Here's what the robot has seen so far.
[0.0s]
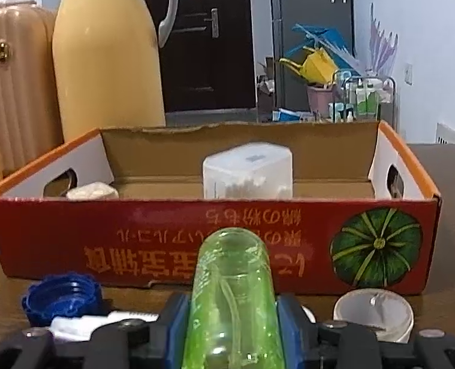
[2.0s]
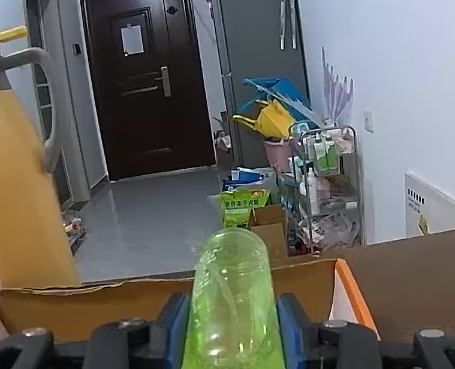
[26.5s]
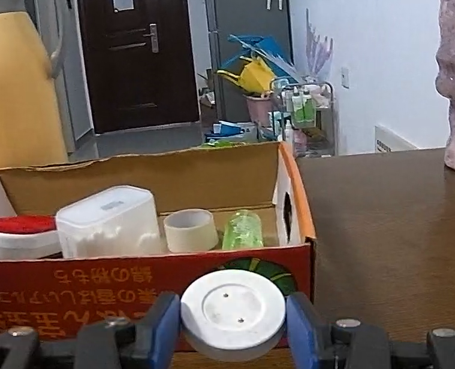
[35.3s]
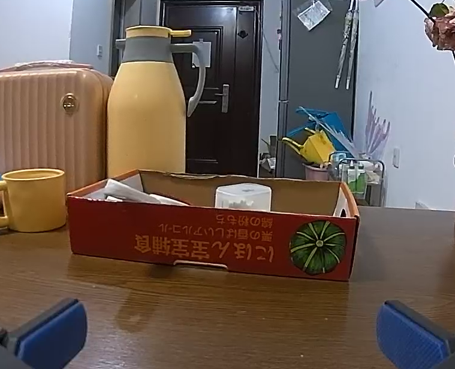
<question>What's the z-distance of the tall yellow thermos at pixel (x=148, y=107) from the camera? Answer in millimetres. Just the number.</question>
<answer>721</answer>
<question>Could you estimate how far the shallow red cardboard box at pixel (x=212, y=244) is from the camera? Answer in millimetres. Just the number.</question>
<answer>474</answer>
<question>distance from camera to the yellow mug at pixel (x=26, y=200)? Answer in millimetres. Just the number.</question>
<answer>578</answer>
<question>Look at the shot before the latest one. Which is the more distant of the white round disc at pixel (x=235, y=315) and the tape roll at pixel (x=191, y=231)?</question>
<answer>tape roll</answer>
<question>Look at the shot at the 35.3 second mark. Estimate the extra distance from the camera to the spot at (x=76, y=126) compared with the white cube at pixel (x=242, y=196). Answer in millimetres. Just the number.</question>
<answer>240</answer>
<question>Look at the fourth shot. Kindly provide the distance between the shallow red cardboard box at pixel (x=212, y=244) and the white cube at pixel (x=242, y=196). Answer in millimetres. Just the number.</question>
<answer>62</answer>
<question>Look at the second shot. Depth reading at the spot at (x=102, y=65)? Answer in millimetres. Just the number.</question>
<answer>4474</answer>
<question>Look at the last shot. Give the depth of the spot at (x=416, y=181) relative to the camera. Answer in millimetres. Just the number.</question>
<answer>1728</answer>
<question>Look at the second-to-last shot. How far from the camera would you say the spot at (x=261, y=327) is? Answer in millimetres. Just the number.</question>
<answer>137</answer>
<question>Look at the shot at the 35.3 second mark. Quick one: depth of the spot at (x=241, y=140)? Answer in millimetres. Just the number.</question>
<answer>4975</answer>
